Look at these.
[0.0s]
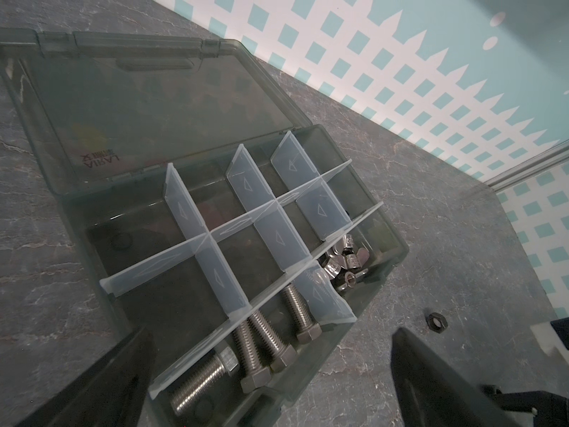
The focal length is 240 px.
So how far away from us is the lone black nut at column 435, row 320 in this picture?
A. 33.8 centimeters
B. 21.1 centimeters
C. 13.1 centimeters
A.
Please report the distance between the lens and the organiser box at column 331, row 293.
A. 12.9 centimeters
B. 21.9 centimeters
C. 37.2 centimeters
B.
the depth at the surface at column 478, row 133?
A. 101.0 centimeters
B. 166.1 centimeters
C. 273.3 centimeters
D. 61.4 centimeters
D.
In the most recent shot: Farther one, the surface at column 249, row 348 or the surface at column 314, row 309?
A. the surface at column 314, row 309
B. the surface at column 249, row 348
A.
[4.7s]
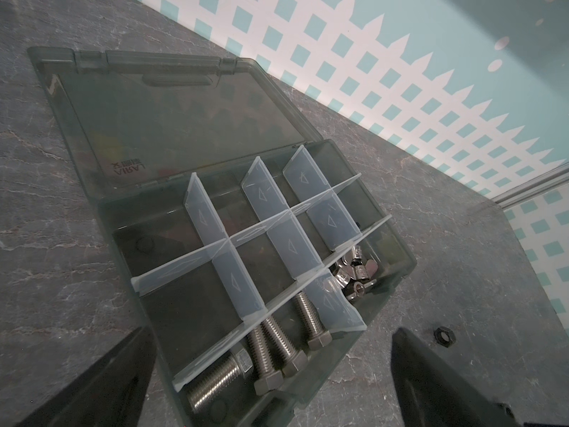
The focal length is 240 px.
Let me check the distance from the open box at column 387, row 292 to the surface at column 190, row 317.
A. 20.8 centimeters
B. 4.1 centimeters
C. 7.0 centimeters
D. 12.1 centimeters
A.
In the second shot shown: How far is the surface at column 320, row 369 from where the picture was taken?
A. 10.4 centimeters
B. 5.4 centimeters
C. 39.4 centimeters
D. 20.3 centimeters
D.
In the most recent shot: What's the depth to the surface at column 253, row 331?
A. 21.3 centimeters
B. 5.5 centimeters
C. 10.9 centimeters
A.
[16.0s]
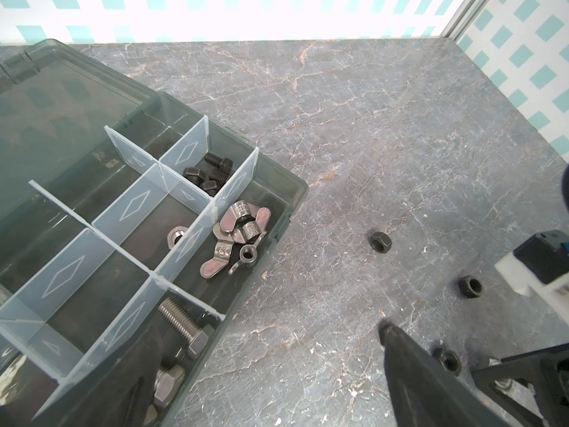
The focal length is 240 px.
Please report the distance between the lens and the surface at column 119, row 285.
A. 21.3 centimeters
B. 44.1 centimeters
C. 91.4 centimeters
A.
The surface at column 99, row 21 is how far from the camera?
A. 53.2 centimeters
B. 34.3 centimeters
B.
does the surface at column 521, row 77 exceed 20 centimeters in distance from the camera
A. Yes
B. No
A.
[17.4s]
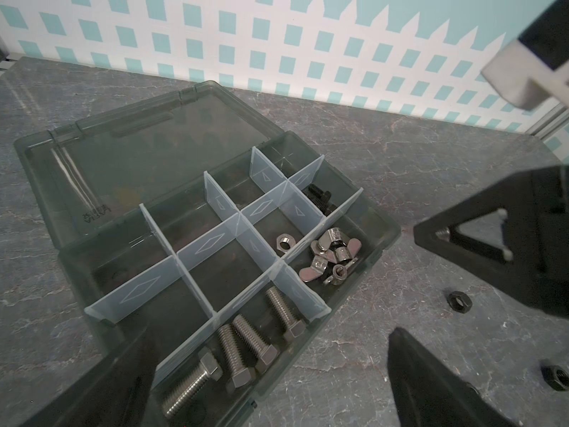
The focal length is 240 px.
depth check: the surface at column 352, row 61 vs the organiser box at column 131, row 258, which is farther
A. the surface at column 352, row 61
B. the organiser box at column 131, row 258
A.
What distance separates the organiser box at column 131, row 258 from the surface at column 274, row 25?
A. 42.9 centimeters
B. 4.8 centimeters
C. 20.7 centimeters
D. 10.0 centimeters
A.
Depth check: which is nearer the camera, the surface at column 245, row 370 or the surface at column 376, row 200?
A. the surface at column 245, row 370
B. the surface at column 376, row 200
A.
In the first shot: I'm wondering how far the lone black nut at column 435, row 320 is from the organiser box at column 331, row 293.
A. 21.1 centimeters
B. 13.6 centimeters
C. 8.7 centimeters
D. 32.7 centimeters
A.
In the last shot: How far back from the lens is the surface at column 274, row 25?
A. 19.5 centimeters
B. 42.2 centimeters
B.
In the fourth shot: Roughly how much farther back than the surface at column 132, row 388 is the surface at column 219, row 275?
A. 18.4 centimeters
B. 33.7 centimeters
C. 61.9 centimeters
A.
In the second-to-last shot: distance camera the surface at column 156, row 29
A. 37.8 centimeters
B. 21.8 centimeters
A.
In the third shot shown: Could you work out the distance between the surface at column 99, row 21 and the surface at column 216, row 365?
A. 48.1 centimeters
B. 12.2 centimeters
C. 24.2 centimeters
A.
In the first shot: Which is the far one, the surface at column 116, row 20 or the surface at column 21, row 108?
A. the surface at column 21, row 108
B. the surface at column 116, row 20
B.
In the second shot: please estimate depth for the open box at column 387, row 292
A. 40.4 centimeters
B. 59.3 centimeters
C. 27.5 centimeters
C.
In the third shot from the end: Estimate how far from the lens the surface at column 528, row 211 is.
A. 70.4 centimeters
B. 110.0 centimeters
A.
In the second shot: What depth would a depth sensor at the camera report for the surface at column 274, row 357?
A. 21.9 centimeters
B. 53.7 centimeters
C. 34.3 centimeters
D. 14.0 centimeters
A.
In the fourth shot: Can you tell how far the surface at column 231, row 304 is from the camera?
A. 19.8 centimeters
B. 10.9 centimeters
A.
